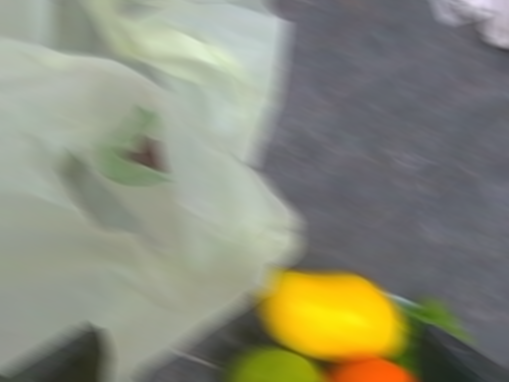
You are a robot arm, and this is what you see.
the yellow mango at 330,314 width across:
6.2 cm
